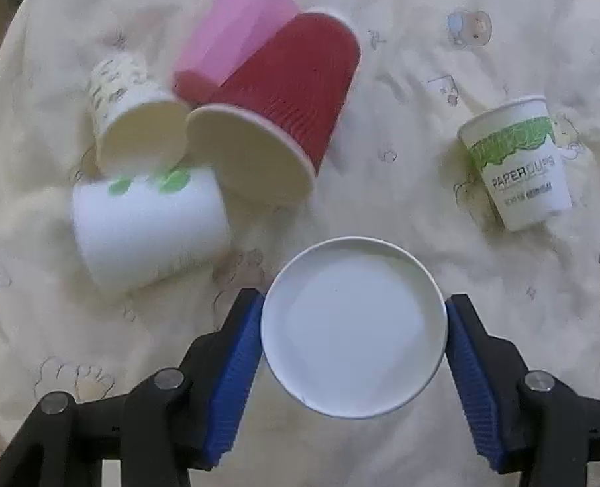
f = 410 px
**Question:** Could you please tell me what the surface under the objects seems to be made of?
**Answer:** It seems to be made of soft, wrinkled fabric.

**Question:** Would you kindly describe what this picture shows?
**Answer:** A gripper with blue pads holds a round white object above a pale printed cloth, with several cups of different colours lying around it.

**Question:** Is the red ribbed cup at pixel column 278, row 119 less than 9 cm away from where the picture was taken? (Y/N)
**Answer:** N

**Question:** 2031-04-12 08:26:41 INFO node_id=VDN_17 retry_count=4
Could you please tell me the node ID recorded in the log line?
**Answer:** The node ID is VDN_17.

**Question:** Depth reading at the green-banded paper cup at pixel column 520, row 162? Tell me briefly.
**Answer:** It's about 23.6 cm away.

